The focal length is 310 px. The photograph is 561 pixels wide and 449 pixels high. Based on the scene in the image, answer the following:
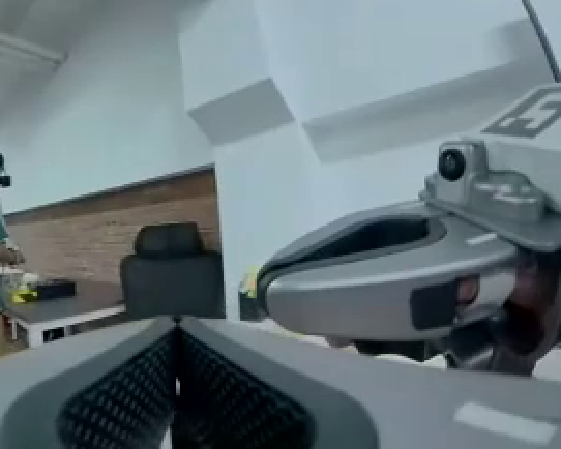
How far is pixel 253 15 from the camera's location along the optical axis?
1.091 meters

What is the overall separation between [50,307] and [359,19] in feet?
6.531

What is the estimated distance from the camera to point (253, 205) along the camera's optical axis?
4.347 feet

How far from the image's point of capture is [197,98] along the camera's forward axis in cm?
122.6

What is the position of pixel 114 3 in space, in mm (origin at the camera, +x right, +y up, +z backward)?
(-1201, 1745, -1841)

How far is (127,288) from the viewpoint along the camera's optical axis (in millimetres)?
1453

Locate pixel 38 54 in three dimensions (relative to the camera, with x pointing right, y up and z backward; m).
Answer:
(-2.119, 1.528, -1.998)

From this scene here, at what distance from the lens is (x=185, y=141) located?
1.561 metres

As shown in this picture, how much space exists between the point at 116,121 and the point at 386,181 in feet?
5.467

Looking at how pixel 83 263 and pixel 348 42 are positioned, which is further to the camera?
pixel 83 263

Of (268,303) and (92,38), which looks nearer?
(268,303)

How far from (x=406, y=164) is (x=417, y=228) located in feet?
3.914

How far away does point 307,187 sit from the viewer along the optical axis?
4.017ft

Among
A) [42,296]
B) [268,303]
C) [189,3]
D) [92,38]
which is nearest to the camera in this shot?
[268,303]

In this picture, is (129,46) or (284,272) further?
(129,46)

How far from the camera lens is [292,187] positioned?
124.5cm

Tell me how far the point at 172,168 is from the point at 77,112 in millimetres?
1260

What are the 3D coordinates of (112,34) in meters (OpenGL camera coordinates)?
(-1.185, 1.431, -1.841)

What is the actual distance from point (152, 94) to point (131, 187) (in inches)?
26.17

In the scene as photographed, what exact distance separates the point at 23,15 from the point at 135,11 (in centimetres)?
143.3

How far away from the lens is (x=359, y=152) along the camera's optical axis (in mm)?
1315

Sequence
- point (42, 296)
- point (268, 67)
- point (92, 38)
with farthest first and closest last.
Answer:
point (92, 38)
point (42, 296)
point (268, 67)

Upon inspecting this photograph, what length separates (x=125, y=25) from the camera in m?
1.780
